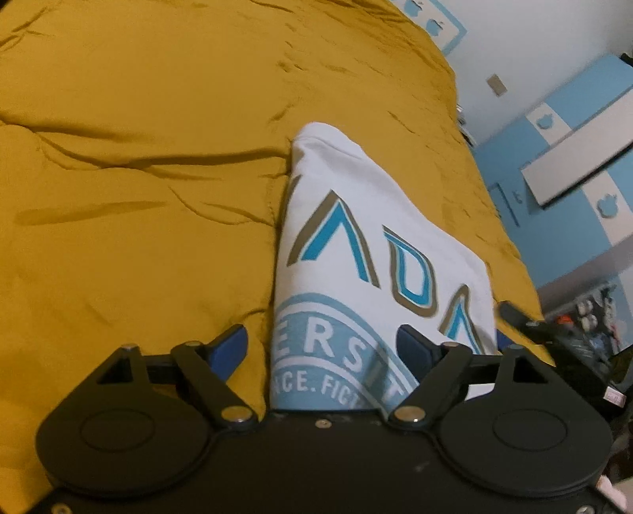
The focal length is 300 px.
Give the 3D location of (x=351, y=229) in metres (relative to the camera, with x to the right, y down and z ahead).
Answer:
(0.019, -0.021, 0.212)

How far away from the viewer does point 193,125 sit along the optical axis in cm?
18.3

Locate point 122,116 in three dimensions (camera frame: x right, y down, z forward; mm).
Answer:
(-134, -94, 144)

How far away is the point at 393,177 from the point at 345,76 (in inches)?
9.74

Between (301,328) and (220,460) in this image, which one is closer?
(220,460)

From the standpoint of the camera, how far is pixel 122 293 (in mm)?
116

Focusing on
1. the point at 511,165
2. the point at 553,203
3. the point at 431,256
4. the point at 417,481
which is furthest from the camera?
the point at 511,165

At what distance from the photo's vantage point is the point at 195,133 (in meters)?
0.183

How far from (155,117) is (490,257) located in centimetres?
47.8

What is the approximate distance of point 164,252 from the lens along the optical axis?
0.463 ft

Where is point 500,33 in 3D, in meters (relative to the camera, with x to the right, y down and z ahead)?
(1.043, -1.341, 1.138)

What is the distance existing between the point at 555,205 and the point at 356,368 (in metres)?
1.733

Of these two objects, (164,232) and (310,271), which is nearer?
(164,232)

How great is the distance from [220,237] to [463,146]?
962mm

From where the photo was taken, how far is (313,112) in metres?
0.295

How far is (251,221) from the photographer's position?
0.625 feet

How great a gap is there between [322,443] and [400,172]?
13.25 inches

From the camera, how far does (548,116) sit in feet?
4.544

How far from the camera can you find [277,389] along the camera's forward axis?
5.32 inches

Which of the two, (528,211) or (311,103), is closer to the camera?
(311,103)

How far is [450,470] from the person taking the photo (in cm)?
4.3

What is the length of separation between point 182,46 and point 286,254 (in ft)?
0.785

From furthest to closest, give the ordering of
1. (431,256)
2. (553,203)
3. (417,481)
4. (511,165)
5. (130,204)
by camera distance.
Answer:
1. (511,165)
2. (553,203)
3. (431,256)
4. (130,204)
5. (417,481)
